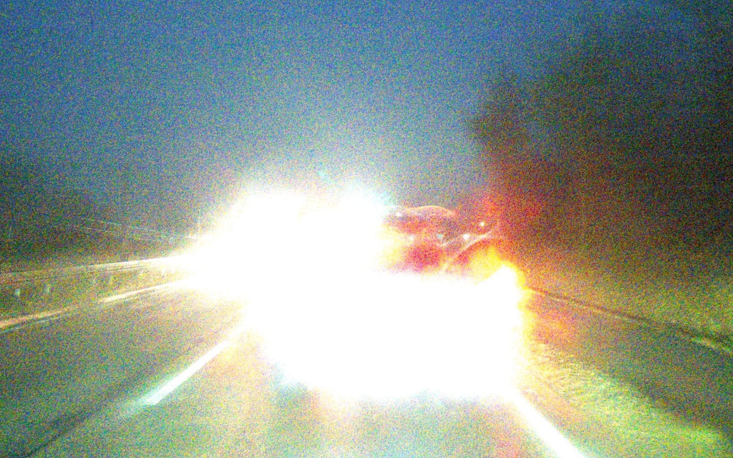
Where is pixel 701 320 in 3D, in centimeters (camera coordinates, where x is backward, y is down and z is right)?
(-1398, 168, 645)

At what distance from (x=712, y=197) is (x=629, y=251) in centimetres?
573

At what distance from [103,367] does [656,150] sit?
58.2 ft

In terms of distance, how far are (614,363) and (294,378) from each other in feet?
14.4

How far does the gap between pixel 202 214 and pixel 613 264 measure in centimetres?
1703

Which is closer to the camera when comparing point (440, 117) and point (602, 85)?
point (440, 117)

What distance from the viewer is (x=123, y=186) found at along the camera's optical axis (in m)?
33.7

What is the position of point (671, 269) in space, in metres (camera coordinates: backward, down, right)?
(-19.01, 1.01, 7.97)

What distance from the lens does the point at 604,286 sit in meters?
21.1

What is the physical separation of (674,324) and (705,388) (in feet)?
24.2

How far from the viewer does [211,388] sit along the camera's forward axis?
7450 millimetres

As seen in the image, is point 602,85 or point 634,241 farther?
point 602,85

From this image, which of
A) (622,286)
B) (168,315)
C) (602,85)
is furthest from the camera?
(602,85)

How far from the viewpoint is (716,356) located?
9.40 m

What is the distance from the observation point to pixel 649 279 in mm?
19016

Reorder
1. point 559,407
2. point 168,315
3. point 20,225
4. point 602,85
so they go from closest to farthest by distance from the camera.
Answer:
point 559,407
point 168,315
point 602,85
point 20,225

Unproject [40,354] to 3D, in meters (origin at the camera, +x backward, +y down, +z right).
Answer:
(-9.42, 1.53, -4.18)

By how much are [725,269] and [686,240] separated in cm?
322

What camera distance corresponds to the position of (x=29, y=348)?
31.9 feet

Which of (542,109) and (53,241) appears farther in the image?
(53,241)

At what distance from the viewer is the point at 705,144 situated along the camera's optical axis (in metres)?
18.4

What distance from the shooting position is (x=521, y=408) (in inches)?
283

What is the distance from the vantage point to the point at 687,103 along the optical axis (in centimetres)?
1913
